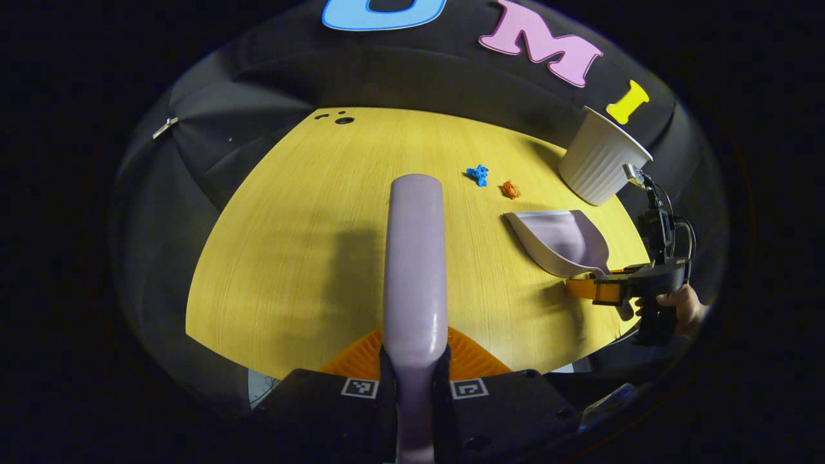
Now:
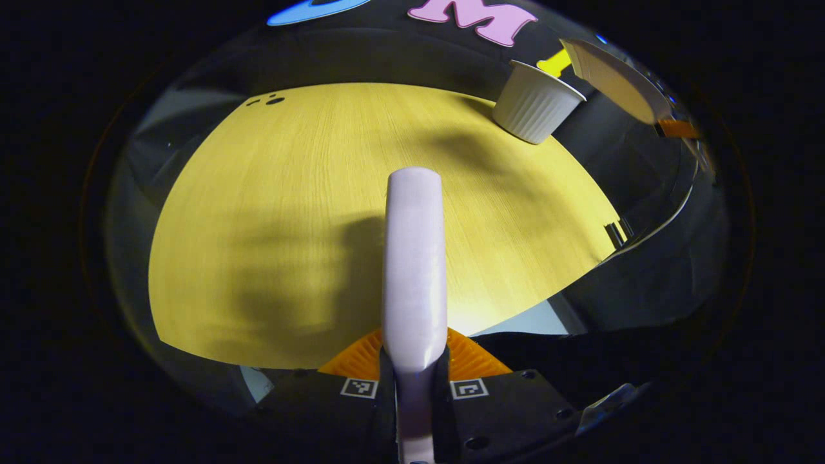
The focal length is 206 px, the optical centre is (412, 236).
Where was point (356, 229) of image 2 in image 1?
hidden
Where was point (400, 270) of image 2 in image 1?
moved
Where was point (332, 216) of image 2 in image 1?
hidden
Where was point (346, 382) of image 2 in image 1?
on the gripper
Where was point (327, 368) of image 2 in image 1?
on the gripper
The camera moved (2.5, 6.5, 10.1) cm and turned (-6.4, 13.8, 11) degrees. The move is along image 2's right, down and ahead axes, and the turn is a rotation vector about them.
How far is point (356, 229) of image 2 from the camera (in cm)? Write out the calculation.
Same point in image 1: hidden, so can't triangulate
Depth ≈ 22.1 cm
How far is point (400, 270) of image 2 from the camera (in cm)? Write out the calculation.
Same point in image 1: it moved, so can't triangulate
Depth ≈ 11.3 cm
